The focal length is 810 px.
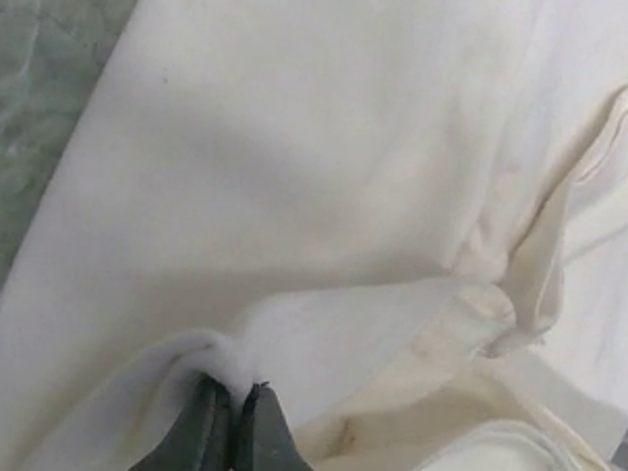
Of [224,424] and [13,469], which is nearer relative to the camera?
[224,424]

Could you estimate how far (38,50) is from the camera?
0.583 ft

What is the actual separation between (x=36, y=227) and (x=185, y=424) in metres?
0.085

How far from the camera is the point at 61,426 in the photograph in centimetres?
18.5

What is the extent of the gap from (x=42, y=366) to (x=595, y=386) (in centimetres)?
19.7

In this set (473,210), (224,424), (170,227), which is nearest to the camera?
(224,424)

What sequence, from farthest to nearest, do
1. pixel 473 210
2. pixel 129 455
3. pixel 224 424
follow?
pixel 473 210
pixel 129 455
pixel 224 424

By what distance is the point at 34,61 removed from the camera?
17.8 centimetres

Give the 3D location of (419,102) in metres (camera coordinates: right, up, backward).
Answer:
(0.027, 0.034, -0.215)

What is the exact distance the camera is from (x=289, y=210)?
205 mm

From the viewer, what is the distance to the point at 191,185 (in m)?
0.194

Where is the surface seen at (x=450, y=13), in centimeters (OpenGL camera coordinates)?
(3.4, 5.6, -21.2)

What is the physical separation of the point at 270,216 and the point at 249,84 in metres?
0.033

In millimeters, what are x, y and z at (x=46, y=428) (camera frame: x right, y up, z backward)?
(-65, -47, -191)

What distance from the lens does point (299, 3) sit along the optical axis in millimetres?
194

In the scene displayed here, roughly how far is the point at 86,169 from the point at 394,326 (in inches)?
3.43

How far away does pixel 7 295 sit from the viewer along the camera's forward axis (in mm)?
184

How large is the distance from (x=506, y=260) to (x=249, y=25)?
10.4 centimetres

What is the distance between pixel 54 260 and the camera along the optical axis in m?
0.185

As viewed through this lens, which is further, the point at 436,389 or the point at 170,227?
the point at 436,389

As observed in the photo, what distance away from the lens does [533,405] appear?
0.784 feet

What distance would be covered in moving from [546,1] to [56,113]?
0.133m
